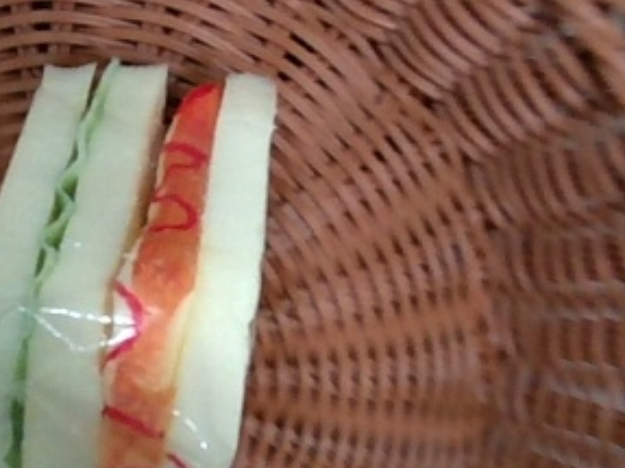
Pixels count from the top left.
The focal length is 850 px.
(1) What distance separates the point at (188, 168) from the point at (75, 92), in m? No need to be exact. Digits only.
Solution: 0.03
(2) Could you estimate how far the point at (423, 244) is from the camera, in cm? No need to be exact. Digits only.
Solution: 21
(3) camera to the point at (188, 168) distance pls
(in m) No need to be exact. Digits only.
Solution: 0.16
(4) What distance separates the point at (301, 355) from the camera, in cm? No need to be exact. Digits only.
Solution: 21
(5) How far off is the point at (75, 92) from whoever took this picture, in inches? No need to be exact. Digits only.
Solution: 7
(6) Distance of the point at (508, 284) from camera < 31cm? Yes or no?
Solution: yes
